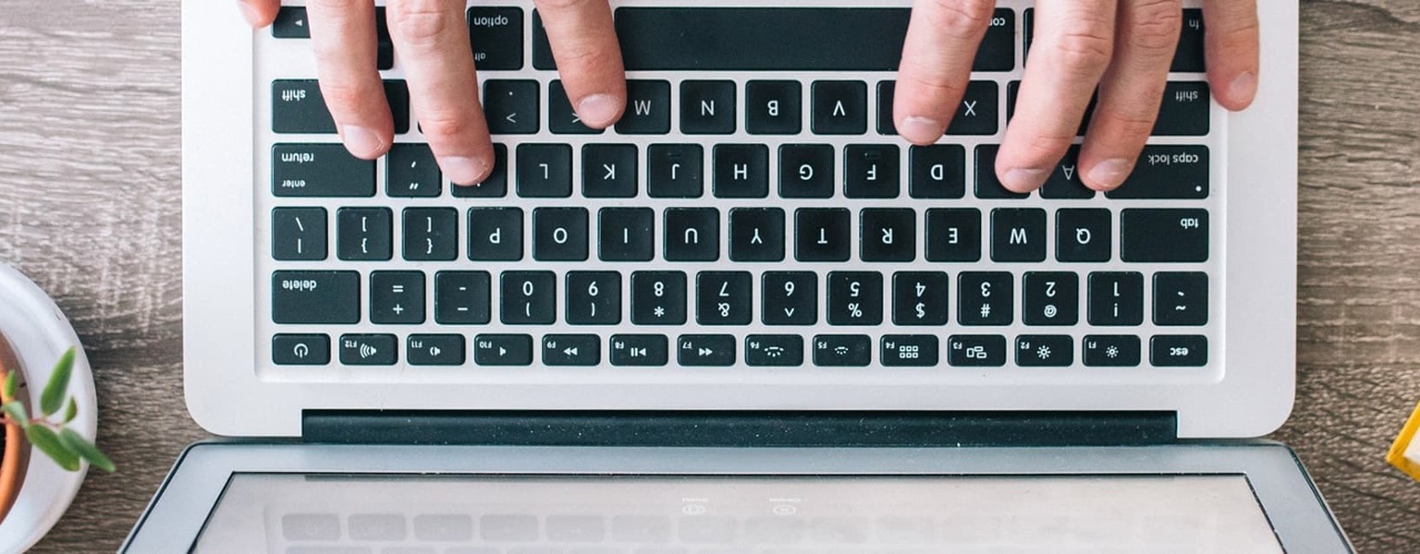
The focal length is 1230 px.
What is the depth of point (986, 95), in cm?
35.5
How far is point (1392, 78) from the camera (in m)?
0.378
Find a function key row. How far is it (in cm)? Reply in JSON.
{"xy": [718, 348], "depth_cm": 35.8}
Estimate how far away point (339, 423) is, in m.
0.363
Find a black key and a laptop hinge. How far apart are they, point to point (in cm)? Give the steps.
Black key: pixel (319, 172), depth ≈ 35.3 cm
Laptop hinge: pixel (727, 424), depth ≈ 36.4 cm
Difference across the image ≈ 13.9 cm
Depth difference = 36.4 − 35.3 = 1.1 cm
Distance = √(difference across the image² + depth difference²) = √(13.9² + 1.1²) = 13.9 cm
